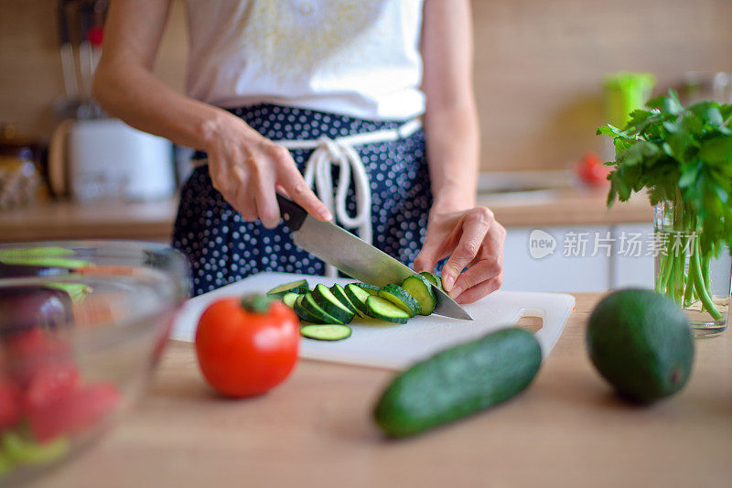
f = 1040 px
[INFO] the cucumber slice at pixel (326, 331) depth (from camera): 0.899m
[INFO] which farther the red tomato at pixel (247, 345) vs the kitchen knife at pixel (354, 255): The kitchen knife
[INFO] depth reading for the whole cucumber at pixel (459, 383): 0.709m
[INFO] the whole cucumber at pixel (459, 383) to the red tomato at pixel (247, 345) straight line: 0.153m
